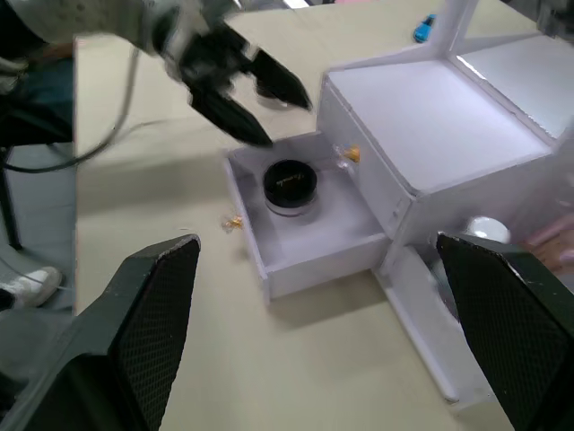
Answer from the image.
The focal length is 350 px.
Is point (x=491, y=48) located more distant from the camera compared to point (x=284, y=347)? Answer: yes
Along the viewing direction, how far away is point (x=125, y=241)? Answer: Somewhere near 0.333 m.
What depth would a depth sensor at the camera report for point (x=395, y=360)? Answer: Close to 0.281 m.
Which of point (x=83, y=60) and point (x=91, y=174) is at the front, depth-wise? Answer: The closer one is point (x=91, y=174).
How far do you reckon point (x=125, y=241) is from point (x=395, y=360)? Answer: Roughly 0.263 m.
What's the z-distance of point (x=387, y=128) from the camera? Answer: About 0.271 m.
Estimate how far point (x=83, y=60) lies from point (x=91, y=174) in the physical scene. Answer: Estimated: 0.239 m.
